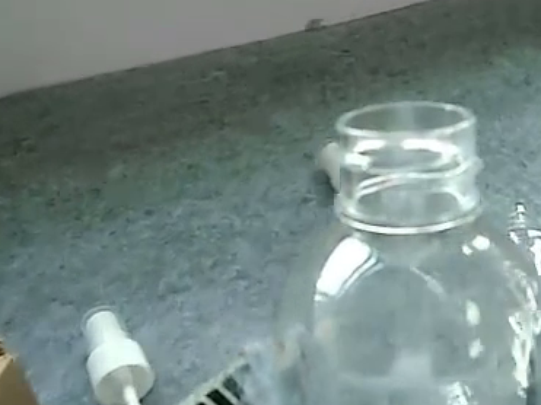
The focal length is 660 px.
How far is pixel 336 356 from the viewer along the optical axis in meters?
0.103

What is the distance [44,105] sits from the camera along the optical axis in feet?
1.488

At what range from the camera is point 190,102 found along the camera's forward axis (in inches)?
17.50

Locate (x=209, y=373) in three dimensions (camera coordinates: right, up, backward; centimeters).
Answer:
(-2.6, -7.2, -27.7)

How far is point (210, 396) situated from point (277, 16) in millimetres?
424

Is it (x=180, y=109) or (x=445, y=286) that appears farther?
(x=180, y=109)

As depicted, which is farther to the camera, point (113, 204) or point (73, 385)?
point (113, 204)

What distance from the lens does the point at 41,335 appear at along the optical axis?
30.3 cm

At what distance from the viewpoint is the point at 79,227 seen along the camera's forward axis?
0.358 m

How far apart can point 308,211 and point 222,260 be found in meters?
0.055

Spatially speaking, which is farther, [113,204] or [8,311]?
[113,204]

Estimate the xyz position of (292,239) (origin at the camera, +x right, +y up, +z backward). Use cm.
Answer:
(1.1, -1.9, -33.8)

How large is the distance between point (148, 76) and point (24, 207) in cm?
14.3

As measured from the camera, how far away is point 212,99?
1.462 feet

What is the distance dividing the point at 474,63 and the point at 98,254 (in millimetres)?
285

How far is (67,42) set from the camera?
0.461m

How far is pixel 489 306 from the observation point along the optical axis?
0.327ft

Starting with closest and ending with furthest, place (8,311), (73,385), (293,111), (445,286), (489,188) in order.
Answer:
(445,286)
(73,385)
(8,311)
(489,188)
(293,111)

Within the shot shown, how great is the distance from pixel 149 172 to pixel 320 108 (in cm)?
11.7

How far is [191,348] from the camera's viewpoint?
28.9 cm

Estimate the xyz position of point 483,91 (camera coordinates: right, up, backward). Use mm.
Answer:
(141, 74, -431)

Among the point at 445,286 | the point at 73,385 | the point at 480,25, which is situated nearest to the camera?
the point at 445,286

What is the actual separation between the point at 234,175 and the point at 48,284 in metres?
0.115
